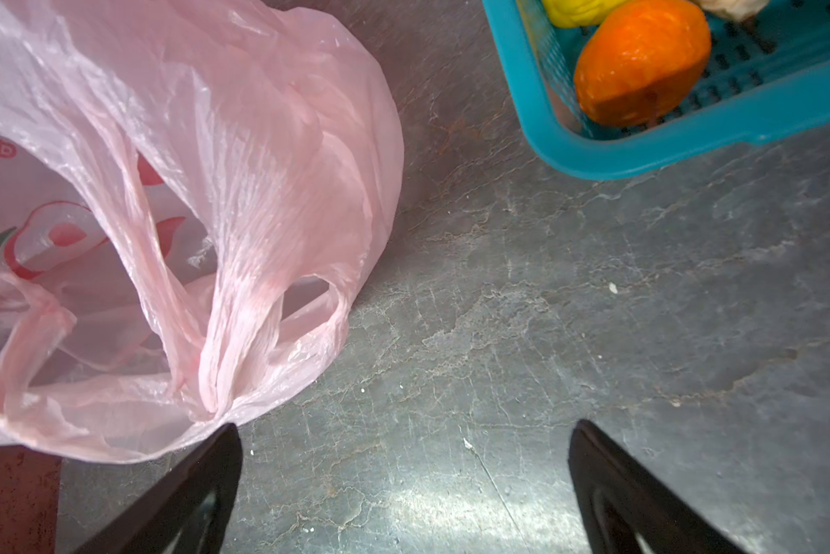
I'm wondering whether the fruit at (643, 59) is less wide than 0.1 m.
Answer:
Yes
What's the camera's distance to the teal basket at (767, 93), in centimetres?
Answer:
10.6 cm
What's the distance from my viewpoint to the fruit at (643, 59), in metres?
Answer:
0.165 m
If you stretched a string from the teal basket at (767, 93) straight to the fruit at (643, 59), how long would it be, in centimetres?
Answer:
7.2 cm
